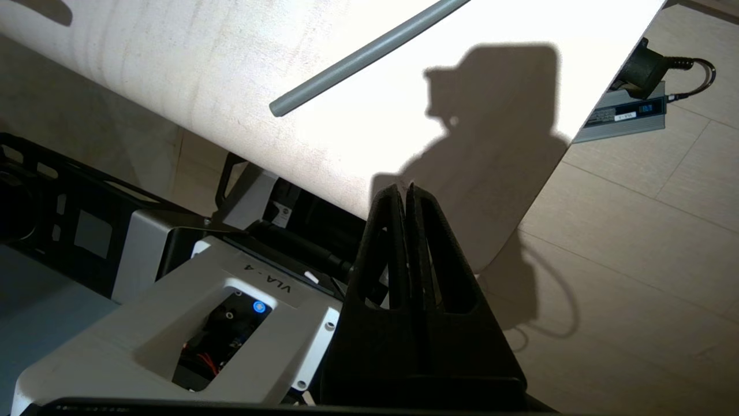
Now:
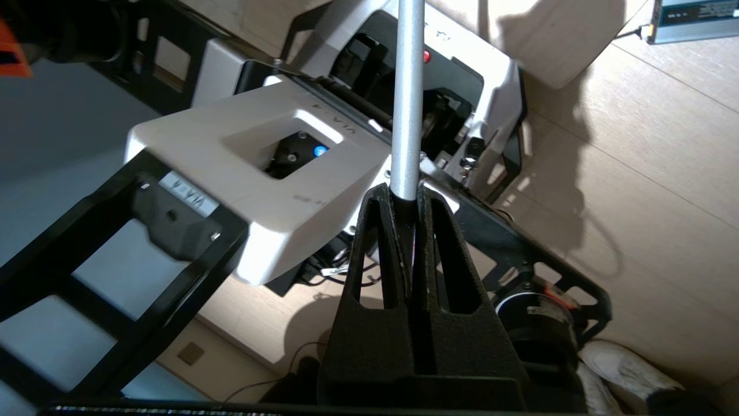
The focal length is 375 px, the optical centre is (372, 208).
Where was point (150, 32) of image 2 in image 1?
[67, 206]
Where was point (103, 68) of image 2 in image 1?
[17, 245]
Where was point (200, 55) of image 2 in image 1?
[123, 227]
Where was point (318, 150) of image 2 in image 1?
[257, 306]
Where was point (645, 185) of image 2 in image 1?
[584, 265]
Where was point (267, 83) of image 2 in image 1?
[194, 252]
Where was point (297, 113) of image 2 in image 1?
[227, 282]
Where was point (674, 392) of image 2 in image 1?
out of view
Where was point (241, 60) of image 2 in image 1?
[167, 228]
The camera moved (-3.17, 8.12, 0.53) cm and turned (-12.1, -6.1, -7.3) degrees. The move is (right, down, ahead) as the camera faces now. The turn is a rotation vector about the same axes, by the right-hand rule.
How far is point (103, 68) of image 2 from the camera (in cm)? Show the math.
Same point in image 1: (17, 245)
Lens distortion: small
Corrected for the turn = (17, 245) rotated by (12.1, 6.1, 7.3) degrees = (85, 126)
Parallax in y = 126 − 68 = 58 px
Pixels from centre = 126 − 208 = -82 px
Depth = (focal length × move down − pixels from centre × move ahead) / parallax = (375 × 8.12 − (-82) × 0.53) / 58 = (3045 − (-43.46)) / 58 = 3088.46 / 58 = 53.2 cm
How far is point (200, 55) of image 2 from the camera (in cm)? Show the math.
Same point in image 1: (123, 227)
Lens distortion: small
Corrected for the turn = (123, 227) rotated by (12.1, 6.1, 7.3) degrees = (177, 120)
Parallax in y = 120 − 55 = 65 px
Pixels from centre = 120 − 208 = -88 px
Depth = (focal length × move down − pixels from centre × move ahead) / parallax = (375 × 8.12 − (-88) × 0.53) / 65 = (3045 − (-46.64)) / 65 = 3091.64 / 65 = 47.6 cm
